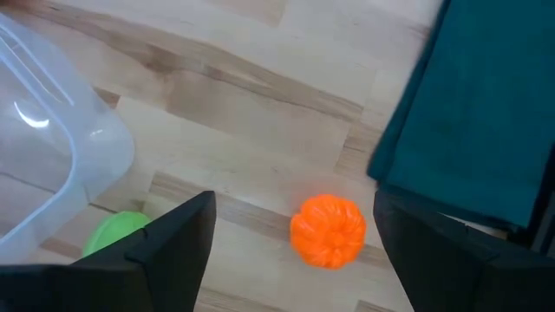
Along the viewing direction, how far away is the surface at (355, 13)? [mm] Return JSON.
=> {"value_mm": 215}
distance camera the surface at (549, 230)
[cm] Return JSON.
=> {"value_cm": 20.5}
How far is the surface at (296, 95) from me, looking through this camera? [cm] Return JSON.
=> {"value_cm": 21.7}
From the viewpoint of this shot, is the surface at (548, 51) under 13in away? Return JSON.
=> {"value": true}
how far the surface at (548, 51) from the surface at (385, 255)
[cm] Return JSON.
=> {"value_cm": 19.9}
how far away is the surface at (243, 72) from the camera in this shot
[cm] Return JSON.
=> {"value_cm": 21.5}
